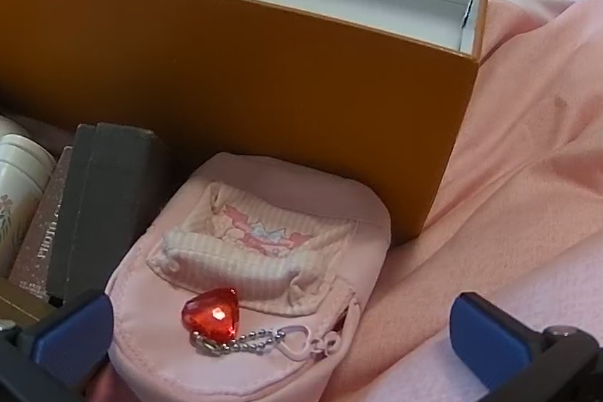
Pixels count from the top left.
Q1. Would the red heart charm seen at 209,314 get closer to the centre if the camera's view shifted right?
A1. no

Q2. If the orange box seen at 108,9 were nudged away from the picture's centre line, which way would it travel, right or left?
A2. left

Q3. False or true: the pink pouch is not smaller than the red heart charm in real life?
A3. true

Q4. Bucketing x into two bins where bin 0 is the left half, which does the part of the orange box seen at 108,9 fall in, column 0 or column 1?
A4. column 0

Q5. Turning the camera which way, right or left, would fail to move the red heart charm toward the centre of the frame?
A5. right

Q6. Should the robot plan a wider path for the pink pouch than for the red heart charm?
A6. yes

